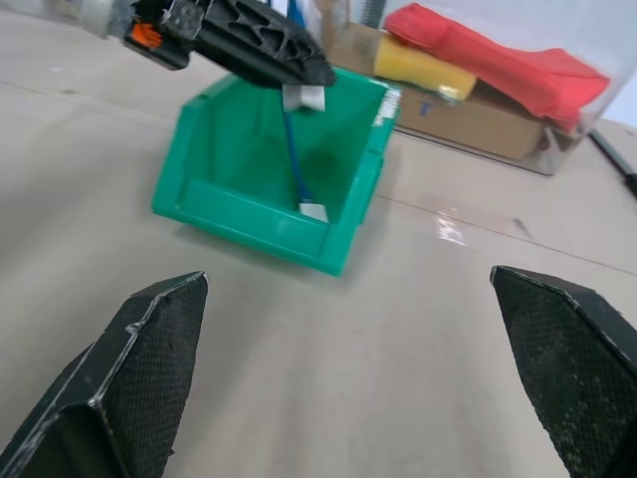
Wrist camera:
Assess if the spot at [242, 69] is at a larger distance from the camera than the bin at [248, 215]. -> no
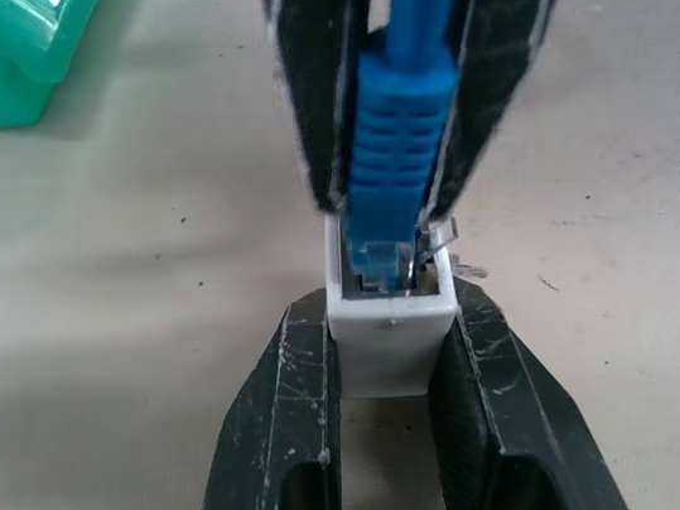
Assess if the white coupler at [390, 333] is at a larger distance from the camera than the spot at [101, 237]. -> no
